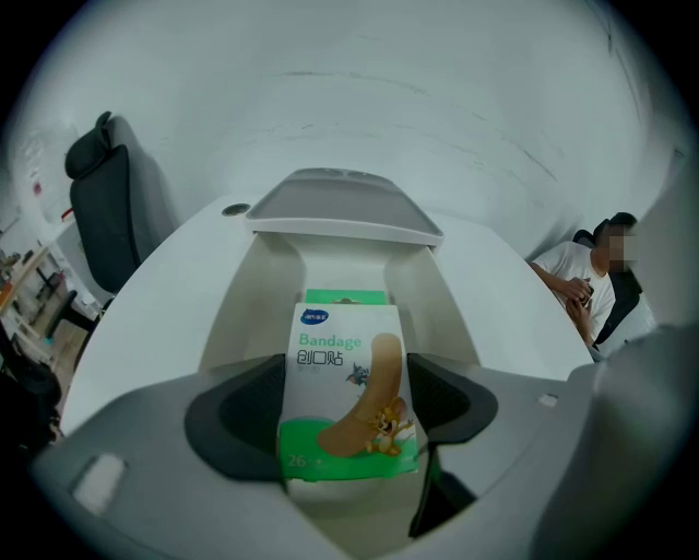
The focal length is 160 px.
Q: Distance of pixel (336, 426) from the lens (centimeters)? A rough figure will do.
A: 6 centimeters
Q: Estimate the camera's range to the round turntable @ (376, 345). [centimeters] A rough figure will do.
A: not in the image
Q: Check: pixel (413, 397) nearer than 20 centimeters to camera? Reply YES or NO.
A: YES
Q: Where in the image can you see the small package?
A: (346, 394)
